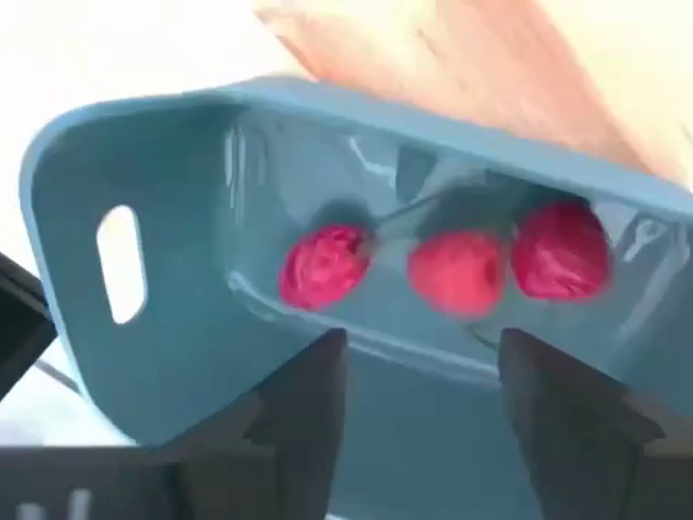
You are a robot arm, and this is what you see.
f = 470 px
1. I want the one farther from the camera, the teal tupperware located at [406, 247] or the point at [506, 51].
It's the teal tupperware located at [406, 247].
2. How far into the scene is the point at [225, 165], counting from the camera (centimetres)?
It's 14 centimetres away.
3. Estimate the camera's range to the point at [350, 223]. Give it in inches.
The depth is 6 inches.
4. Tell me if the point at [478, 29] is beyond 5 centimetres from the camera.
yes
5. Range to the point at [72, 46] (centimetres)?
14 centimetres from the camera.
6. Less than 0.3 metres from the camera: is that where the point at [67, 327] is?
yes
